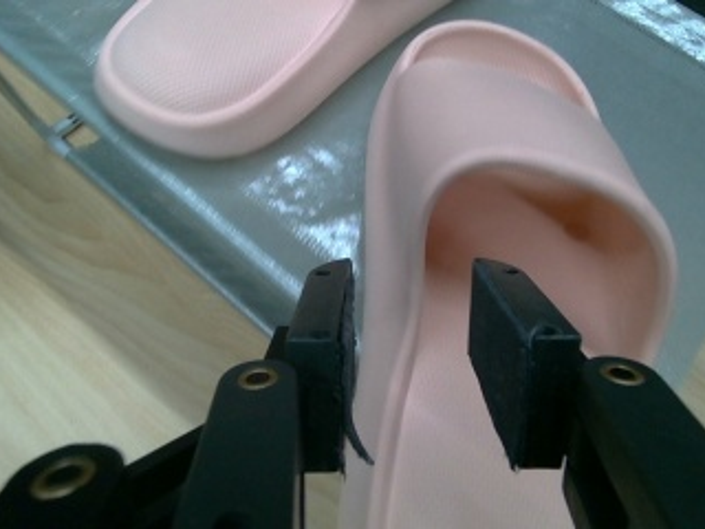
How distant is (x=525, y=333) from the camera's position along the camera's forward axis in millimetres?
73

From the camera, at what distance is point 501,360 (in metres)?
0.082

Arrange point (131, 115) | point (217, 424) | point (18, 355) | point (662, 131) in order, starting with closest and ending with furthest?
point (217, 424) < point (131, 115) < point (662, 131) < point (18, 355)

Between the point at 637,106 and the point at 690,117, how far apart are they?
0.027m

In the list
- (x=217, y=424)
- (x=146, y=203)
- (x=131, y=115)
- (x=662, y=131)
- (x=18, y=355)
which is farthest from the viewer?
(x=146, y=203)

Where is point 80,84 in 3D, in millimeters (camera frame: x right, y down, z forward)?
(-123, -82, 222)

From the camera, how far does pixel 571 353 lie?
2.81 inches

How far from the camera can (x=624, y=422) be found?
0.059 meters

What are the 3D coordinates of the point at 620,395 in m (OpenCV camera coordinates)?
(0.037, 0.018, 0.064)

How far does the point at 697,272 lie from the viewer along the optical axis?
206 mm

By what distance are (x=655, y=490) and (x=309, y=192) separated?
0.174 metres

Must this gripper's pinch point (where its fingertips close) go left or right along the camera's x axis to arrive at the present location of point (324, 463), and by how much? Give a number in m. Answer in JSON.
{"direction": "left", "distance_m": 0.018}

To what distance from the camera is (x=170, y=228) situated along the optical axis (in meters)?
0.401

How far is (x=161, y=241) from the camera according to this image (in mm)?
398

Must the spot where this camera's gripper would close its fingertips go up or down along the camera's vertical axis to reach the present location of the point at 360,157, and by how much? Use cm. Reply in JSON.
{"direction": "up", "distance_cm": 5.4}

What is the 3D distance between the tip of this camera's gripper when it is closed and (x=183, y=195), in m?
0.129

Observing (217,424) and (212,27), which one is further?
(212,27)

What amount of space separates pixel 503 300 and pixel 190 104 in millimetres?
163

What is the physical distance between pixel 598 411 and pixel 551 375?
1.0 cm

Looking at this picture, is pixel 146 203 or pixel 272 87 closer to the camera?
pixel 272 87

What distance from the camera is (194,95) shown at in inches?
7.84

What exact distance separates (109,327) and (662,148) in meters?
0.383

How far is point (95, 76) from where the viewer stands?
20.9 centimetres

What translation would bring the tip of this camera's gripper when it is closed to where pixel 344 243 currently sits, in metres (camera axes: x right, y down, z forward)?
(-0.017, -0.015, 0.086)

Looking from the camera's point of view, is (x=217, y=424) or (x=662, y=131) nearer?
(x=217, y=424)

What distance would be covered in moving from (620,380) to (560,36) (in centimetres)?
24.6

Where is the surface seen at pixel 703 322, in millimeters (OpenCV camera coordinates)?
(150, 25, 197)
